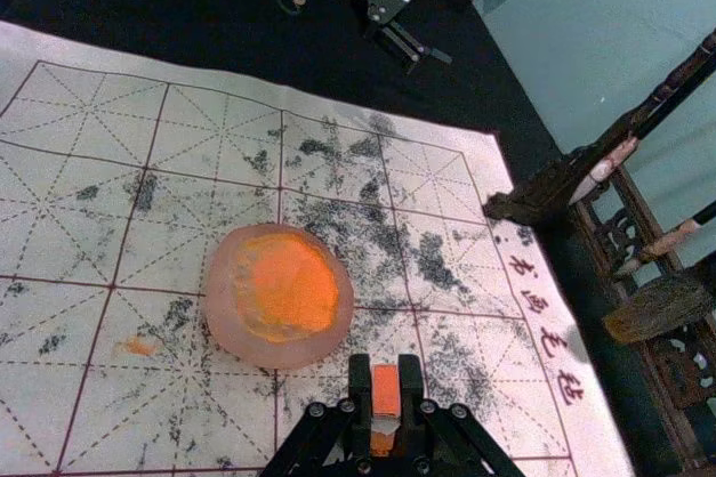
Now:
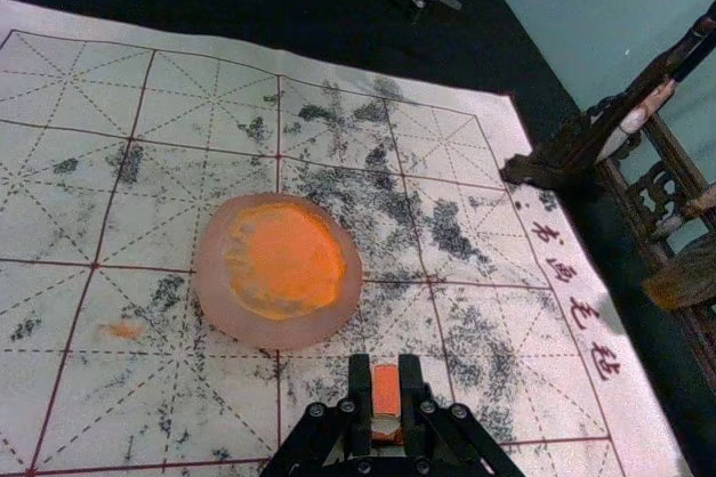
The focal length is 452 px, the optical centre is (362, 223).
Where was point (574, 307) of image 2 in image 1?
[545, 336]
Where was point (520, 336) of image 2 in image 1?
[494, 362]
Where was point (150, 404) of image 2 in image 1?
[161, 415]
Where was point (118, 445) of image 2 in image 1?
[133, 451]
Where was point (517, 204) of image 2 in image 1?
[497, 239]
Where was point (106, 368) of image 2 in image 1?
[123, 381]
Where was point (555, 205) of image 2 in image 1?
[532, 241]
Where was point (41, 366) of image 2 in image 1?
[66, 378]
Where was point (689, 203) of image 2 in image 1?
[645, 249]
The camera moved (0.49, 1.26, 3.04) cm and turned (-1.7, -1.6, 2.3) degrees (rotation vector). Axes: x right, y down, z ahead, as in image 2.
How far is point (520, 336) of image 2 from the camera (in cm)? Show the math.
In image 1: (494, 362)
Lens distortion: small
With the camera's turn undone = (494, 362) rotated by (1.7, 1.6, -2.3) degrees = (512, 343)
Disparity in x = 512 - 520 = -8 px, too small to triangulate
Depth: about 29.3 cm
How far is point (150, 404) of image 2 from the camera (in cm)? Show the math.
In image 1: (161, 415)
Lens distortion: small
With the camera's turn undone = (161, 415) rotated by (1.7, 1.6, -2.3) degrees = (186, 405)
Disparity in x = 186 - 150 = 36 px
Pixels from centre = 186 - 362 = -176 px
Depth = (focal length * move right - pixels from centre * move ahead) / disparity = (452 * 0.49 - (-176) * 3.04) / 36 = (221.48 - (-535.04)) / 36 = 756.52 / 36 = 21.0 cm
